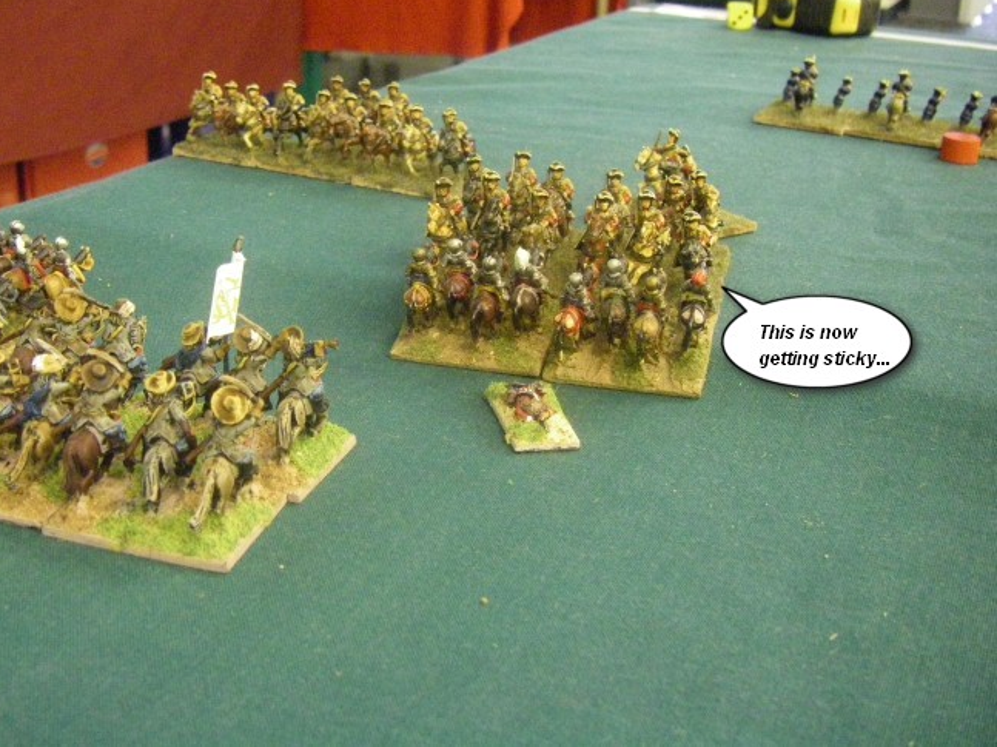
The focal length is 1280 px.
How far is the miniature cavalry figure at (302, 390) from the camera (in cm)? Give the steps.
Edge pixels: (297, 339), (280, 459)
Physical size ≈ 2.7 cm
Apparent size = sqrt((297 - 280)^2 + (459 - 339)^2) = 121 px
Depth = focal length * physical size / apparent size = 1280 * 2.7 / 121 = 28.6 cm
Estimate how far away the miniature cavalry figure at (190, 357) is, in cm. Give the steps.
Edge pixels: (227, 336), (184, 403)
Physical size ≈ 1.8 cm
Apparent size = sqrt((227 - 184)^2 + (403 - 336)^2) = 80 px
Depth = focal length * physical size / apparent size = 1280 * 1.8 / 80 = 28.8 cm
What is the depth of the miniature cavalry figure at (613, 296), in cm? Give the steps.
Edge pixels: (615, 257), (615, 345)
Physical size ≈ 2.3 cm
Apparent size = 345 - 257 = 88 px
Depth = focal length * physical size / apparent size = 1280 * 2.3 / 88 = 33.5 cm
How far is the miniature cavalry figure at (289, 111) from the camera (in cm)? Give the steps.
Edge pixels: (283, 83), (282, 149)
Physical size ≈ 2.6 cm
Apparent size = sqrt((283 - 282)^2 + (149 - 83)^2) = 66 px
Depth = focal length * physical size / apparent size = 1280 * 2.6 / 66 = 50.4 cm
